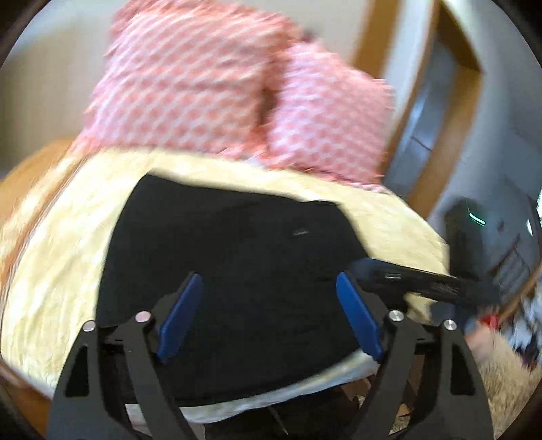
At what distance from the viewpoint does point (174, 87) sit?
365mm

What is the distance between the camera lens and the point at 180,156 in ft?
1.37

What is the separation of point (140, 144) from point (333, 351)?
52.1 centimetres

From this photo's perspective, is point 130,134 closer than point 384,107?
Yes

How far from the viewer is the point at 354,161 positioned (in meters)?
0.56

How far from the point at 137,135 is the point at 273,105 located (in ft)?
1.25

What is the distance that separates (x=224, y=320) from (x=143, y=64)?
540mm

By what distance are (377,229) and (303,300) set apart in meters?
0.28

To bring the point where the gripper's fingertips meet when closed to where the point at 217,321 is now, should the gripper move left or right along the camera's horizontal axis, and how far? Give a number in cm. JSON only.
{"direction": "left", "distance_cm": 4.4}

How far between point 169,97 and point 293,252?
423 millimetres

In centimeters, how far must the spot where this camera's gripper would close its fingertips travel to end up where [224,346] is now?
7.4

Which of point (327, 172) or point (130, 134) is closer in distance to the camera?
point (130, 134)

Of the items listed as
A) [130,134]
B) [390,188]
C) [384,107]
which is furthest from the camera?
[390,188]

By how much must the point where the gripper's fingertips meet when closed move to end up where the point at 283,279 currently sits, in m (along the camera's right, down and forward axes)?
(0.015, 0.028, 0.090)

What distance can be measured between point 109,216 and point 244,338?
218 mm

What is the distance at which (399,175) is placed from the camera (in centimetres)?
146.2

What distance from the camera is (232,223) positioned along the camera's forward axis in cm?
25.7

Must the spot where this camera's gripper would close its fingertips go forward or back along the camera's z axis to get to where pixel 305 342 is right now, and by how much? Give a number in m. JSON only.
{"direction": "forward", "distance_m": 0.033}

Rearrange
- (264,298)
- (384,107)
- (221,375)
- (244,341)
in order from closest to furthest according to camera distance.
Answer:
(221,375)
(244,341)
(264,298)
(384,107)

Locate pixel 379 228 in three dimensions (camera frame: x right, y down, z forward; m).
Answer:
(0.235, 0.015, 0.406)

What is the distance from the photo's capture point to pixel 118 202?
233mm

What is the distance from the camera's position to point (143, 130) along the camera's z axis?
0.38 m

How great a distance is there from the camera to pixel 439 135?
1.25 m

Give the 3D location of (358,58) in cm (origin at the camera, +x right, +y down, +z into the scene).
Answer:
(32.0, -59.2, 53.6)

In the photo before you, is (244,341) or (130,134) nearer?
(244,341)

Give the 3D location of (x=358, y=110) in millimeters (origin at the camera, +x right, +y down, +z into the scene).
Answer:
(256, -322, 507)

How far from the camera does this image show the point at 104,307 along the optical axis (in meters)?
0.12
